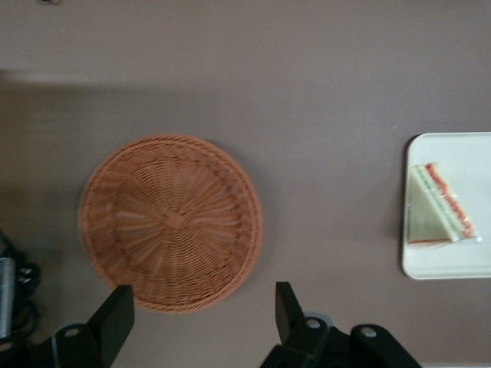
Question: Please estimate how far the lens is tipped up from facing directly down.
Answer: around 6 deg

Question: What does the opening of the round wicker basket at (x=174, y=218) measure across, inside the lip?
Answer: around 27 centimeters

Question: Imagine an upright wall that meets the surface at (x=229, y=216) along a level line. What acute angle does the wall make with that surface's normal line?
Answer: around 4 deg

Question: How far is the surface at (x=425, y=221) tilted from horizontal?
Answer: around 6 deg

